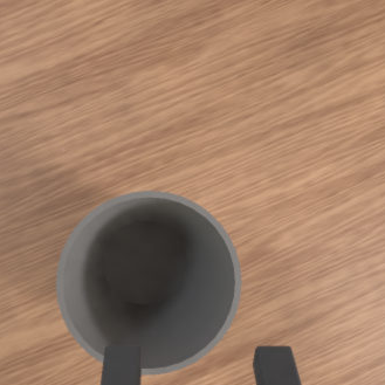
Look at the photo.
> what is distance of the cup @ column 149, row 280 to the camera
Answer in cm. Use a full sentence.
The distance between the lens and the cup @ column 149, row 280 is 29.2 centimeters.
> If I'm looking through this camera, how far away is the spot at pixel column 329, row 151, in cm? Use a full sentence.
The range from the camera to the spot at pixel column 329, row 151 is 31.4 centimeters.
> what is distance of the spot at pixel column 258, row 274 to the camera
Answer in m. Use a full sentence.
The spot at pixel column 258, row 274 lies at roughly 0.305 meters from the camera.
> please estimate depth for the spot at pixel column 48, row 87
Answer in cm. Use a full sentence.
The depth of the spot at pixel column 48, row 87 is 29.2 centimeters.
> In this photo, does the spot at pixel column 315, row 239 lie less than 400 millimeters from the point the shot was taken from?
yes
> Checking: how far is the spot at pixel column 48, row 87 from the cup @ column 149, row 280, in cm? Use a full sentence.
Between the spot at pixel column 48, row 87 and the cup @ column 149, row 280, the distance is 13.6 centimeters.
